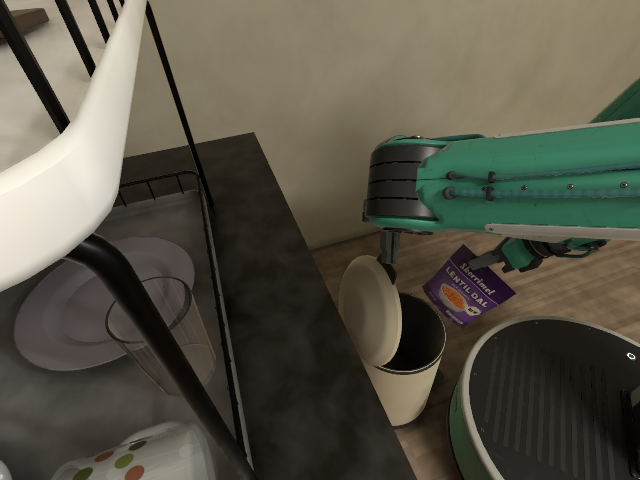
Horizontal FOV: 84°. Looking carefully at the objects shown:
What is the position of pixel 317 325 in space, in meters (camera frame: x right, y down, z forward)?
(-0.003, 0.093, 0.387)

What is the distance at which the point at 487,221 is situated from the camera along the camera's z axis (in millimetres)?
332

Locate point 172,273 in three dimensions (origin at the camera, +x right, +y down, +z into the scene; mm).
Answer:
(-177, 40, 428)

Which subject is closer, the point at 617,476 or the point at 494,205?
the point at 494,205

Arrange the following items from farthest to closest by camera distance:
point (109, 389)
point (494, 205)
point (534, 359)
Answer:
point (534, 359) → point (109, 389) → point (494, 205)

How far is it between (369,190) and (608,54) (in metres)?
1.764

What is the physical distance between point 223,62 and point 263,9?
0.604 feet

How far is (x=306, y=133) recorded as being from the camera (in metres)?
1.286

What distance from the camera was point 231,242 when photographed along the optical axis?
0.496 meters

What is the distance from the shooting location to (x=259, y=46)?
1060mm

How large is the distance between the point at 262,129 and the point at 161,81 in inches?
13.11

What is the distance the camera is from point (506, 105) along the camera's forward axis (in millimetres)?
1505

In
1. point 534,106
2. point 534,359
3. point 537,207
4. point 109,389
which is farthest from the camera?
point 534,106

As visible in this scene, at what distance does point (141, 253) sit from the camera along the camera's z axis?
45.9cm

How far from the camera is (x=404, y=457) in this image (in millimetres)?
289

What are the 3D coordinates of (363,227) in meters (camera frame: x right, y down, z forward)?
(0.205, -0.059, 1.685)

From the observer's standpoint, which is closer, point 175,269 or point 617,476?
point 175,269

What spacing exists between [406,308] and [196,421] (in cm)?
81.6

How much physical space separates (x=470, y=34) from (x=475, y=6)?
0.084m

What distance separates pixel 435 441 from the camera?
103.8 centimetres

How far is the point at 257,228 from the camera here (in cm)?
51.5

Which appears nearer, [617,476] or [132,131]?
[617,476]

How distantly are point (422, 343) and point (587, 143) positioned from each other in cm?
90.6
